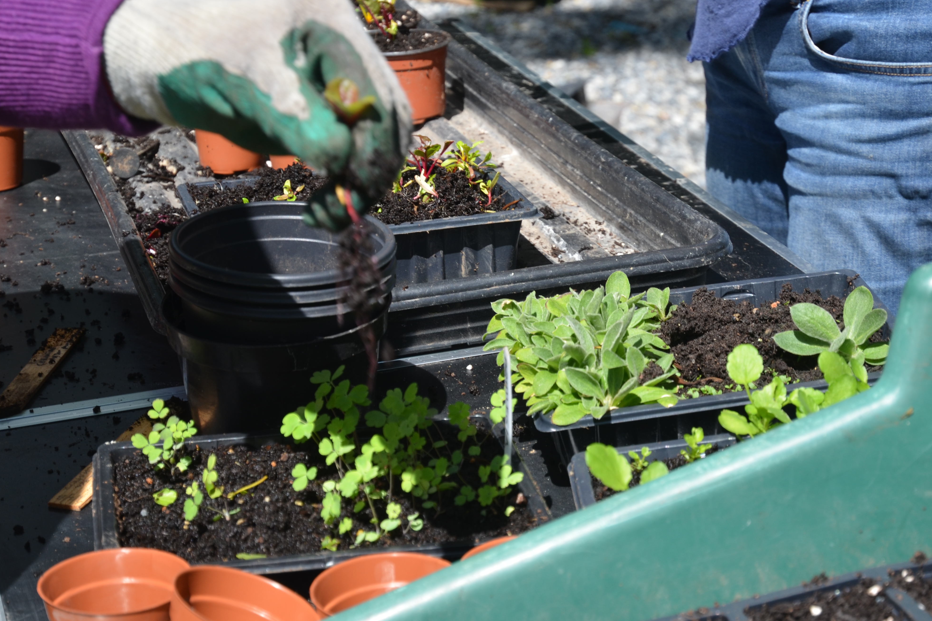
<question>What's the real length of the terracotta pot near 369,578, longest dimension in m?</question>
<answer>0.088m</answer>
<question>The seed tray with soil near 281,506 length in m?</question>
<answer>0.314m</answer>
<question>How big is the black seedling tray near 275,563 along its longest side in m?</question>
<answer>0.300m</answer>
